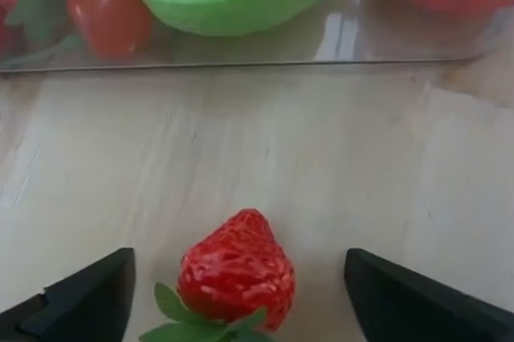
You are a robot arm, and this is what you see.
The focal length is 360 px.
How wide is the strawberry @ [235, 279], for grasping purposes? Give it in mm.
26 millimetres
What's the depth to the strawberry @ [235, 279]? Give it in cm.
It's roughly 8.7 centimetres from the lens.
